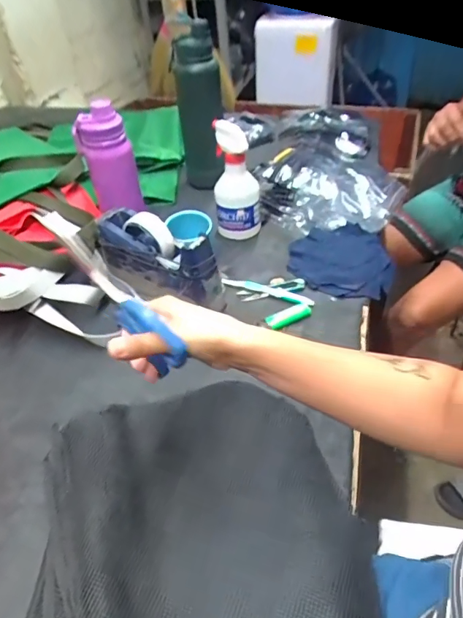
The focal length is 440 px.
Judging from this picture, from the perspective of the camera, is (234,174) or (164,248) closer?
(164,248)

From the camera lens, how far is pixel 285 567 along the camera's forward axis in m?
0.39

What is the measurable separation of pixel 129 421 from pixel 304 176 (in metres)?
0.59

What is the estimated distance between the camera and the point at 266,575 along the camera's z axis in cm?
38.6

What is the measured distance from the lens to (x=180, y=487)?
428mm

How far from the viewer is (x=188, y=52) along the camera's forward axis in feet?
2.74

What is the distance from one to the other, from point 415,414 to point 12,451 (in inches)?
16.96

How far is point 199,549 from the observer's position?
395mm

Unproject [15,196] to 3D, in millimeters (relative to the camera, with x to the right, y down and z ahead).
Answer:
(-365, -190, 741)

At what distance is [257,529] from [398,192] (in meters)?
0.65

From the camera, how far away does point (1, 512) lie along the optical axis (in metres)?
0.45

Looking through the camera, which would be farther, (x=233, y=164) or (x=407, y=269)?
(x=407, y=269)

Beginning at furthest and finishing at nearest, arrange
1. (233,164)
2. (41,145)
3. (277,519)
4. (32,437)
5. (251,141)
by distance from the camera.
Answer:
(251,141), (41,145), (233,164), (32,437), (277,519)

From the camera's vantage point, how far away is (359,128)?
106.2 centimetres

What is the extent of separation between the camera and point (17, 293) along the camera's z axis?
0.60 metres

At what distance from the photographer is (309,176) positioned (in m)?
0.85

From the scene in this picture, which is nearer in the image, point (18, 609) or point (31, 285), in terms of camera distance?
point (18, 609)

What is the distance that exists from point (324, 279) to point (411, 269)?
2.067 feet

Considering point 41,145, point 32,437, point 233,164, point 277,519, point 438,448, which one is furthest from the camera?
point 41,145

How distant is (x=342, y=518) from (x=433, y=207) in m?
1.13

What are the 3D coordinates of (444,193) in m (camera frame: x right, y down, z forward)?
(0.605, -0.329, 1.247)

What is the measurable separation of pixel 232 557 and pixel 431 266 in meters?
1.04

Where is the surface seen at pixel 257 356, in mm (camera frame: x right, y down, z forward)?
(22, 41, 380)
